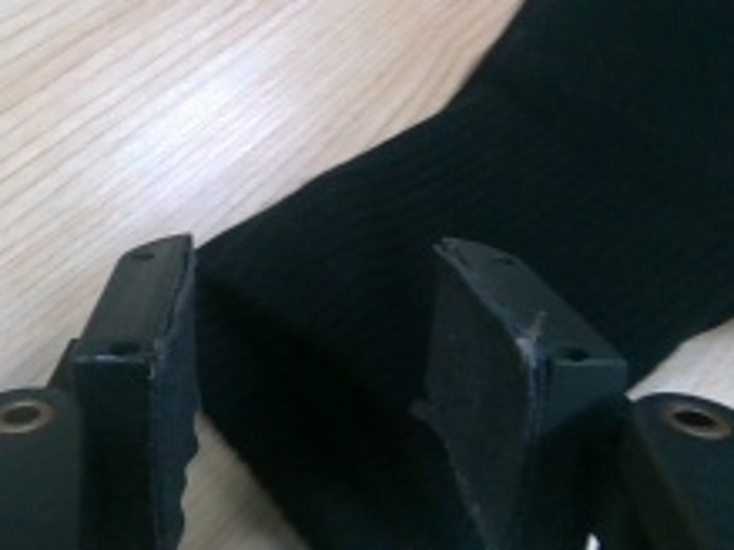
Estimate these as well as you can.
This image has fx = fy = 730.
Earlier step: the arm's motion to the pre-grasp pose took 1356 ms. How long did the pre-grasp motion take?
The motion to the pre-grasp pose took 1356 ms.
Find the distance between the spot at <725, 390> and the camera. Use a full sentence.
Along the camera's viewing axis, the spot at <725, 390> is 17.5 cm out.
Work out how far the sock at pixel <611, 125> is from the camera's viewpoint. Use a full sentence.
Seen from the camera, the sock at pixel <611, 125> lies at a depth of 19.5 cm.
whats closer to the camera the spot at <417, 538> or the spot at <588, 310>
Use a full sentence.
Comparing the spot at <417, 538> with the spot at <588, 310>, the nearer to the camera is the spot at <417, 538>.
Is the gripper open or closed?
The gripper is open.
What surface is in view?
It is a light surface with a wood grain.
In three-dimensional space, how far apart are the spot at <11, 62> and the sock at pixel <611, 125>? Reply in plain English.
Straight-line distance, the spot at <11, 62> to the sock at pixel <611, 125>: 14.9 cm.
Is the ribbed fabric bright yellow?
No, the ribbed fabric is black.
